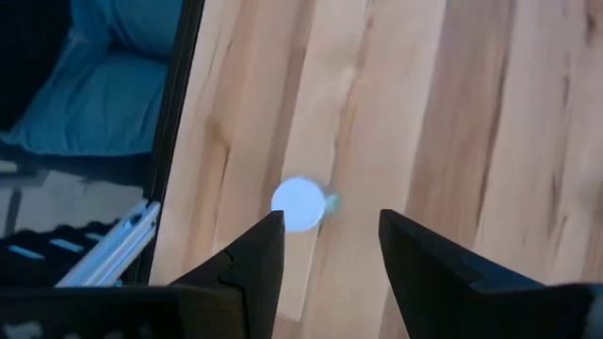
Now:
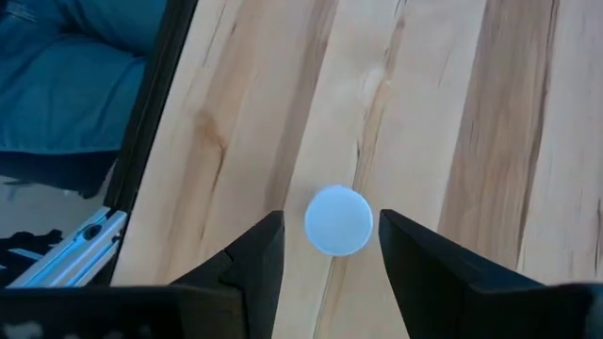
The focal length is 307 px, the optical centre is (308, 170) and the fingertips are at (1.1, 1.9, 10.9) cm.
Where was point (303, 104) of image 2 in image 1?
[289, 104]
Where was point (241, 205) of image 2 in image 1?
[244, 196]
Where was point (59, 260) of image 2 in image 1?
[113, 241]
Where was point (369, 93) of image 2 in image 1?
[344, 91]
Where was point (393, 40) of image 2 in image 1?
[363, 39]
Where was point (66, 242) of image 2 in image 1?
[117, 227]
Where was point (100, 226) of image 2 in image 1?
[141, 214]
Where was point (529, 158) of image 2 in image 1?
[488, 139]
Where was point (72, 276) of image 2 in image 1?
[123, 253]
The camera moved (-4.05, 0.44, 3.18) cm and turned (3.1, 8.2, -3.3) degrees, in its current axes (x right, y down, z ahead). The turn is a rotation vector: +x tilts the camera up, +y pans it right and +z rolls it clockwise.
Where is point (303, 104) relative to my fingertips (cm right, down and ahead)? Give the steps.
Same point in image 1: (289, 104)
Lens distortion: small
With the camera's turn undone = (289, 104) rotated by (-3.1, -8.2, 3.3) degrees = (248, 118)
Shift in x = 248 - 303 = -55 px
Pixels from centre = 248 - 308 = -60 px
Depth = (focal length * move right - pixels from centre * move ahead) / shift = (307 * (-4.05) - (-60) * 3.18) / (-55) = (-1243.35 - (-190.8)) / (-55) = -1052.55 / (-55) = 19.1 cm
Right of the camera = (x - centre x) * depth / focal length = (303 - 308) * 19.1 / 307 = -0.3 cm
Down from the camera = (y - centre y) * depth / focal length = (104 - 170) * 19.1 / 307 = -4.1 cm
Offset = (right, down, depth) - fingertips = (-0.3, -4.1, 19.1) - (1.1, 1.9, 10.9) = (-1.4, -6.0, 8.2) cm
Between the fingers? no
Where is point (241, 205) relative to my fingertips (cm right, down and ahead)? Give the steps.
Same point in image 1: (244, 196)
Lens distortion: small
With the camera's turn undone = (244, 196) rotated by (-3.1, -8.2, 3.3) degrees = (194, 209)
Shift in x = 194 - 241 = -47 px
Pixels from centre = 194 - 308 = -114 px
Depth = (focal length * move right - pixels from centre * move ahead) / shift = (307 * (-4.05) - (-114) * 3.18) / (-47) = (-1243.35 - (-362.52)) / (-47) = -880.83 / (-47) = 18.7 cm
Right of the camera = (x - centre x) * depth / focal length = (241 - 308) * 18.7 / 307 = -4.1 cm
Down from the camera = (y - centre y) * depth / focal length = (205 - 170) * 18.7 / 307 = 2.1 cm
Offset = (right, down, depth) - fingertips = (-4.1, 2.1, 18.7) - (1.1, 1.9, 10.9) = (-5.2, 0.2, 7.8) cm
Between the fingers? no
